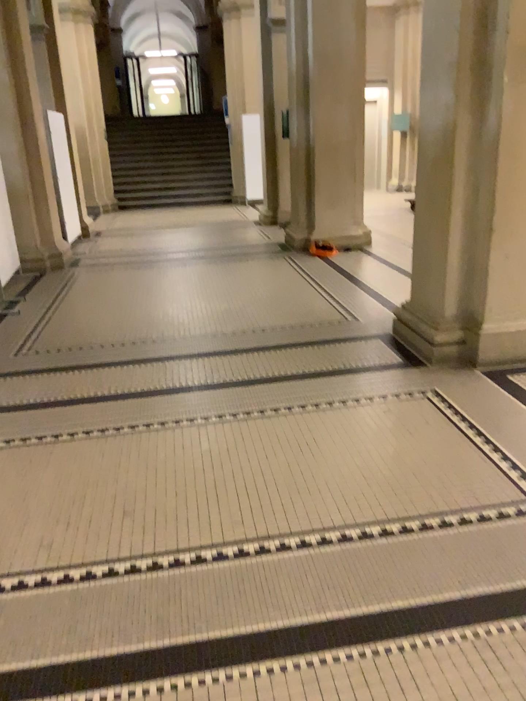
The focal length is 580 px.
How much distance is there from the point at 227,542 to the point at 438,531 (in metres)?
0.81

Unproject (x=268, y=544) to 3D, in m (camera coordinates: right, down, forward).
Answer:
(0.03, 0.76, 2.21)

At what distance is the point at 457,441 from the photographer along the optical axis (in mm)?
2873

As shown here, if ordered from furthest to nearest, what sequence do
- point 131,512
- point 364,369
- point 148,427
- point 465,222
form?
point 364,369 → point 465,222 → point 148,427 → point 131,512

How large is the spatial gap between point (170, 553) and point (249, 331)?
269cm

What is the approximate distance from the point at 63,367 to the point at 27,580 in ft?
7.39

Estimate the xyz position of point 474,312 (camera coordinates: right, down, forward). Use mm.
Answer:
(1338, -193, 3686)

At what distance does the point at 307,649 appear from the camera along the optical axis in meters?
1.78

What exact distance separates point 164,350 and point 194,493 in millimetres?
1983

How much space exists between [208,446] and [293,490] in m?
0.60

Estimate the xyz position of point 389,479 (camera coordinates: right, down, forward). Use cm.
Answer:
(56, 61, 259)

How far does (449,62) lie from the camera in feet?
10.9

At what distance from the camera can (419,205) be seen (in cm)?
383

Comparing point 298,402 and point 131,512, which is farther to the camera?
point 298,402

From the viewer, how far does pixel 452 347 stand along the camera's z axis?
377cm

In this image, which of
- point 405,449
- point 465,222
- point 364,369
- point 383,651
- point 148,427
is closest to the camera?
point 383,651

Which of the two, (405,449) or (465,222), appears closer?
(405,449)

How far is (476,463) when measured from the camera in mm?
2678

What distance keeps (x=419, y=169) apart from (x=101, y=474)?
266 cm

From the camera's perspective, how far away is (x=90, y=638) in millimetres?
1826

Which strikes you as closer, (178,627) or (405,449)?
(178,627)

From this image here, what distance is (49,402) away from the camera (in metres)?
3.59

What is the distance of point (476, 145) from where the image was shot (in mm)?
3396
